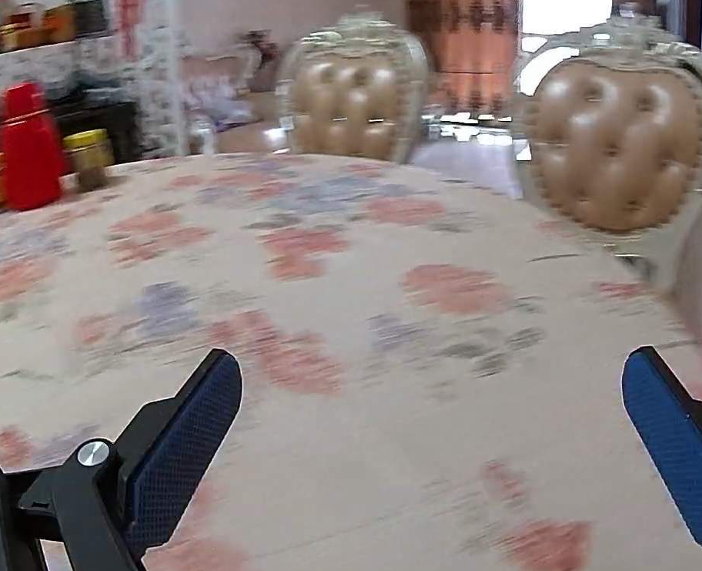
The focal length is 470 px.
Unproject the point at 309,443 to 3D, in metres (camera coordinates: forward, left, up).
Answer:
(0.290, 0.029, -0.100)

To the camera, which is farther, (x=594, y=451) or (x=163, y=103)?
(x=163, y=103)

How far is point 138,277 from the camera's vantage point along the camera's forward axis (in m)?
0.508

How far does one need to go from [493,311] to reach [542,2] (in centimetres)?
536.6

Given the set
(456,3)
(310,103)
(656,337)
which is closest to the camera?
(656,337)

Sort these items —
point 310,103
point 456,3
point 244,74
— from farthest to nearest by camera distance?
point 456,3 > point 244,74 > point 310,103

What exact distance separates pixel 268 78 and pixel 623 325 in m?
3.961

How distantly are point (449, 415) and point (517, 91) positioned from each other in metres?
0.943

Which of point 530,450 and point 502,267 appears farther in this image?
point 502,267

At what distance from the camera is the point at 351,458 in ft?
0.905

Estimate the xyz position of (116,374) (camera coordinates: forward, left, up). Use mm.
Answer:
(353, 194, -77)

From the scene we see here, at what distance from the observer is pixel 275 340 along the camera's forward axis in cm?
39.4

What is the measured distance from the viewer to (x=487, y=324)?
39.4 centimetres

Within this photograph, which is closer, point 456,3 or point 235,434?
point 235,434

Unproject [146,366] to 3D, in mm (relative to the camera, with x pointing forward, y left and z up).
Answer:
(364, 170, -70)

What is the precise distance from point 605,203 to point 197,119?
253.8cm

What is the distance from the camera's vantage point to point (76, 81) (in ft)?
7.305

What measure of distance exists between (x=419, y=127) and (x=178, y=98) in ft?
5.361

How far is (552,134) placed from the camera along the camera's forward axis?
3.198 ft

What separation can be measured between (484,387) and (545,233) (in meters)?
0.310

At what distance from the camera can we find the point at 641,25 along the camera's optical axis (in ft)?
2.679

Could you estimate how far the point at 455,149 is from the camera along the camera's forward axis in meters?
4.472

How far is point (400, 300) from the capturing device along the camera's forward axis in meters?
0.441
